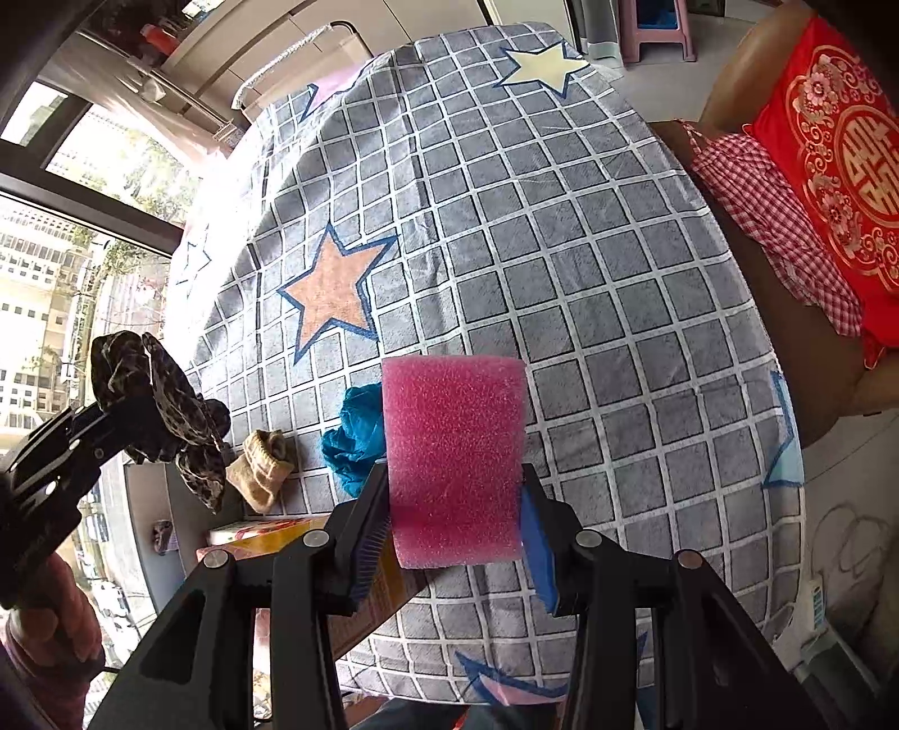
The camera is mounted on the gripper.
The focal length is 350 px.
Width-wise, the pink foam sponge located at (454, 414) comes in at 0.04 metres.
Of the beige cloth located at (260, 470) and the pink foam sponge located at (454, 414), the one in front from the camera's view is the pink foam sponge.
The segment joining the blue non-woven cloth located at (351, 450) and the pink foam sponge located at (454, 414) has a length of 0.16 metres.
